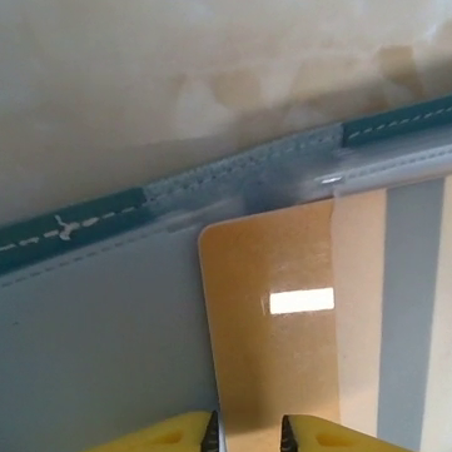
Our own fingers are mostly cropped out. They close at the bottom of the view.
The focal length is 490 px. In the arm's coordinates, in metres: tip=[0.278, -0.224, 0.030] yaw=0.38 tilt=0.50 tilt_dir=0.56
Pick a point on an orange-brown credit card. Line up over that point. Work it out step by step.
Orange-brown credit card: pixel (274, 328)
Going straight down, the gripper lands at: (240, 422)
Offset right in the image ≈ 0.007 m
Offset up in the image ≈ 0.020 m
Image right, in the arm's axes = (cos(yaw), sin(yaw)) = (cos(0.38), sin(0.38)) = (0.929, 0.371)
Image up, in the arm's axes = (-sin(yaw), cos(yaw)) = (-0.371, 0.929)
Move = offset right · image right + offset up · image up = 0.007 · (0.929, 0.371) + 0.020 · (-0.371, 0.929) = (-0.001, 0.021) m
Target = tip + move = (0.278, -0.224) + (-0.001, 0.021) = (0.277, -0.203) m
Length of the move = √((-0.001)² + 0.021²) = 0.021 m
Lined up already (within 0.02 m)? 0.021 ≥ 0.02, so no
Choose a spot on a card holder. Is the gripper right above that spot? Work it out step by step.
Card holder: pixel (43, 328)
Going straight down, the gripper lands at: (240, 422)
Offset right in the image ≈ -0.033 m
Offset up in the image ≈ 0.026 m
Image right, in the arm's axes = (cos(yaw), sin(yaw)) = (cos(0.38), sin(0.38)) = (0.929, 0.371)
Image up, in the arm's axes = (-sin(yaw), cos(yaw)) = (-0.371, 0.929)
Move = offset right · image right + offset up · image up = -0.033 · (0.929, 0.371) + 0.026 · (-0.371, 0.929) = (-0.040, 0.012) m
Target = tip + move = (0.278, -0.224) + (-0.040, 0.012) = (0.238, -0.212) m
Length of the move = √((-0.040)² + 0.012²) = 0.042 m
Lined up (within 0.02 m)? 0.042 ≥ 0.02, so no
